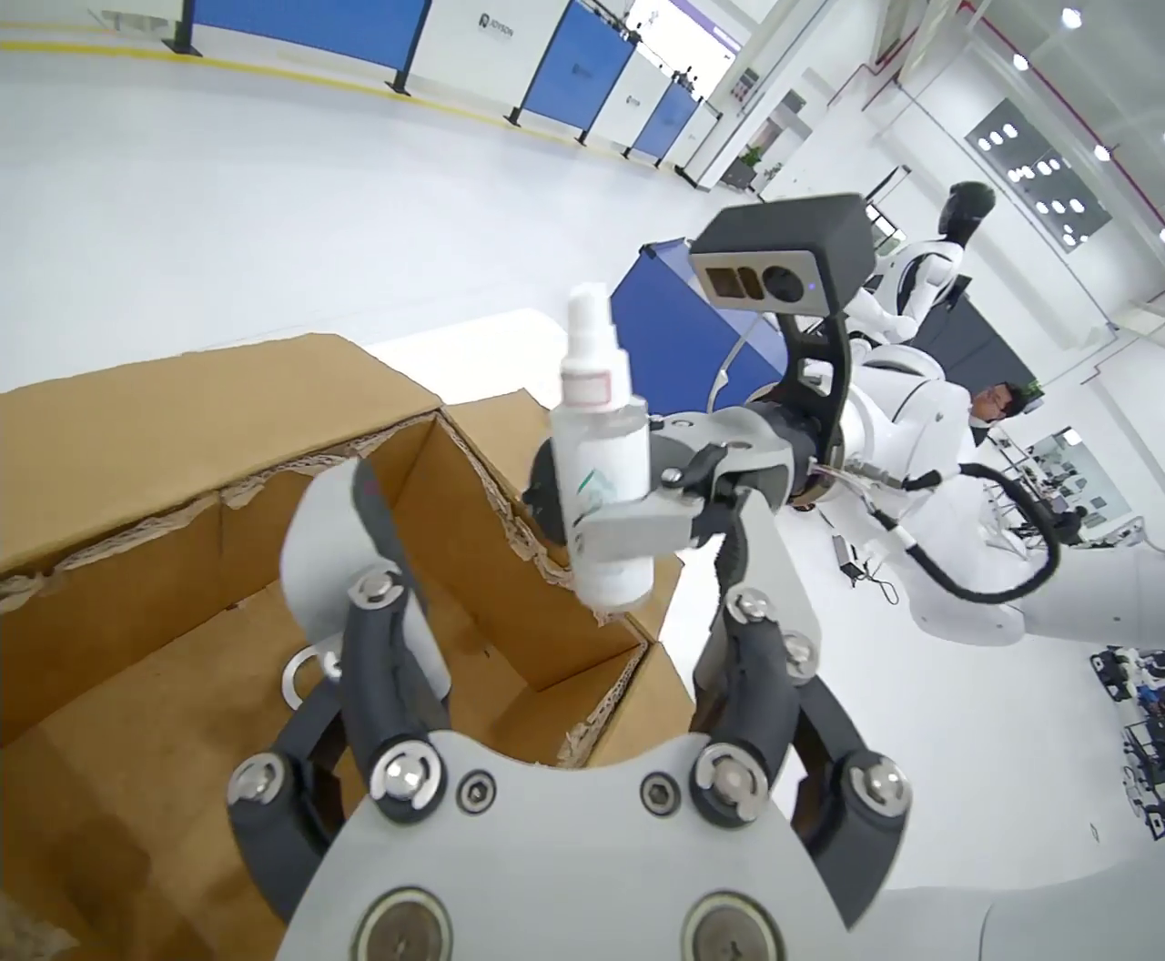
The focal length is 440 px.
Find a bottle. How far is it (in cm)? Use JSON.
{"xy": [601, 441], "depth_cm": 16.3}
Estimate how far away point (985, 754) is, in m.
2.254
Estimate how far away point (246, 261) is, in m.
1.373
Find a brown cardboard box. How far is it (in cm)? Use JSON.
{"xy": [151, 489], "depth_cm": 19.1}
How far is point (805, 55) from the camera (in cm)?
493.7
